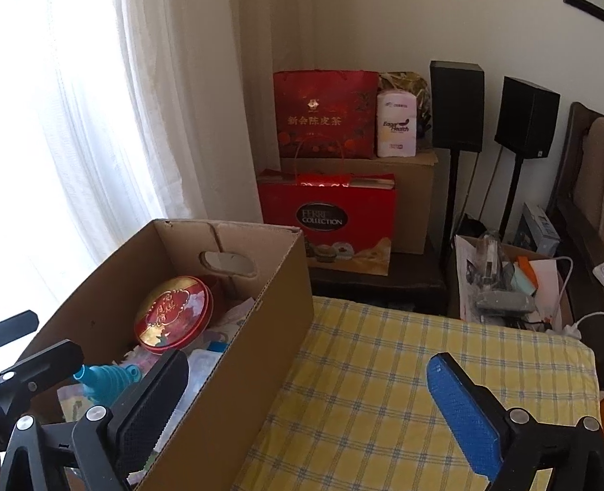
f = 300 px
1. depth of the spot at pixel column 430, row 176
The depth is 64.5 cm.
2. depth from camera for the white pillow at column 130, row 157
I can't find the white pillow in this picture.
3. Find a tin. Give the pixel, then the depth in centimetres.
column 174, row 313, 32.7 cm
